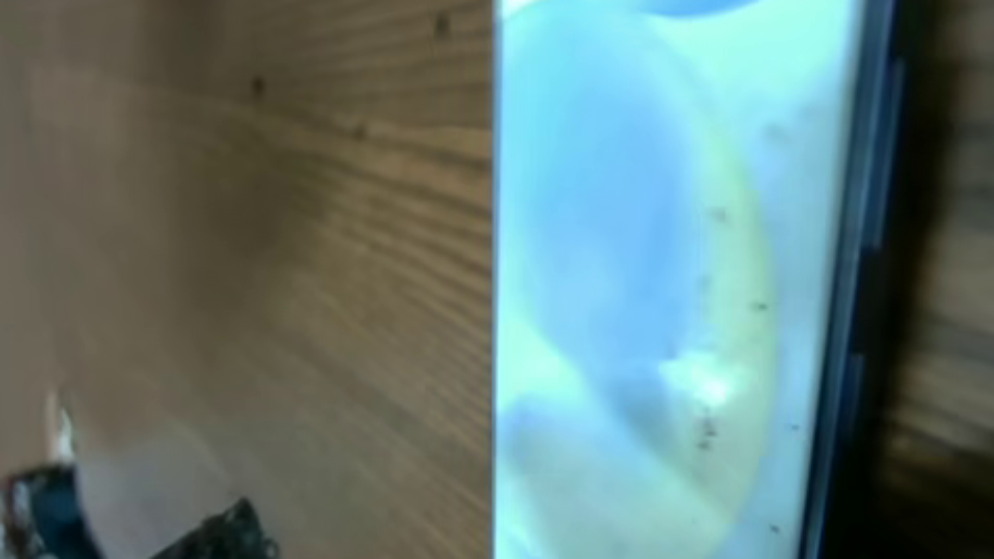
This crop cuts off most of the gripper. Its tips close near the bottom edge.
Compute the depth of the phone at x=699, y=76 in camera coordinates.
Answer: The camera sees the phone at x=699, y=76 at a depth of 8.7 centimeters.
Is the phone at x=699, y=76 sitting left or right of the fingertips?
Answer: The phone at x=699, y=76 is positioned to the gripper's right.
